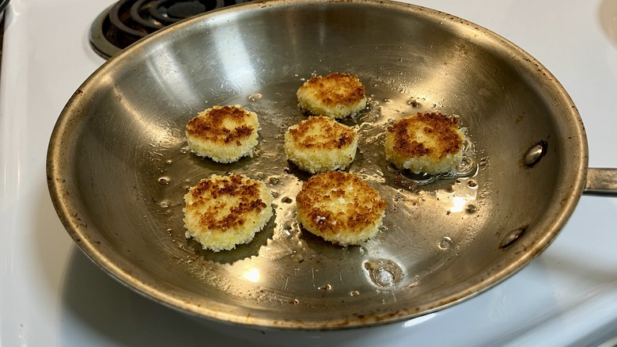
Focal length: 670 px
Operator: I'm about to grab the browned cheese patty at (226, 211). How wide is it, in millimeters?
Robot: 52 mm
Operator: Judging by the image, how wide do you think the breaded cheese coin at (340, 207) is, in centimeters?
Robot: 5.0 cm
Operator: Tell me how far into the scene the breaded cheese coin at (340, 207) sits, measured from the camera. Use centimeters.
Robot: 38.2 cm
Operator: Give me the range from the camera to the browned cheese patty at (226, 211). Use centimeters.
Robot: 38.1 cm
